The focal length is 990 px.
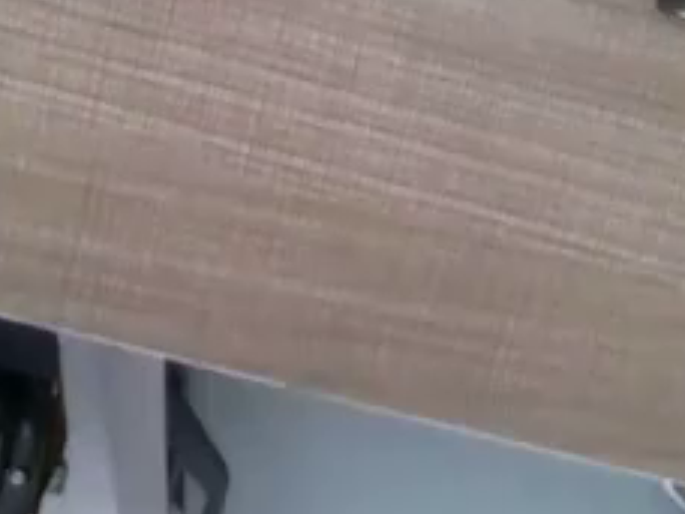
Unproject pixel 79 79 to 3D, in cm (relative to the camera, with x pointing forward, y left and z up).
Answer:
(26.6, 7.3, 4.9)

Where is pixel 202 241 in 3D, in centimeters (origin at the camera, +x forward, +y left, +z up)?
(27.5, 4.0, 0.4)

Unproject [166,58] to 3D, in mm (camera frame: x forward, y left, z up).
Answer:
(267, 49, 55)

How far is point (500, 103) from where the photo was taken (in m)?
0.276

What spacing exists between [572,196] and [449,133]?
0.129 ft

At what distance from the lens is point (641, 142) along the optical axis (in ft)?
0.920

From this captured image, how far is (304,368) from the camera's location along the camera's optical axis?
283 millimetres

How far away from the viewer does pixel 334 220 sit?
277 mm

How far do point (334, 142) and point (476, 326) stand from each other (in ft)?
0.217

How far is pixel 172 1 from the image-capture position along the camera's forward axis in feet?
0.871

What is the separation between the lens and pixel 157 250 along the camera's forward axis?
27.5 cm

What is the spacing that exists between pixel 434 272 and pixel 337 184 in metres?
0.037

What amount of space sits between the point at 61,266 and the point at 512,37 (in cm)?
14.1

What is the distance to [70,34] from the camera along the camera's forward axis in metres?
0.265

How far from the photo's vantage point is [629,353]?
28.9cm

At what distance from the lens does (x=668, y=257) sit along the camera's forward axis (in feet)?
0.937

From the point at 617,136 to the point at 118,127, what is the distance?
0.456 feet
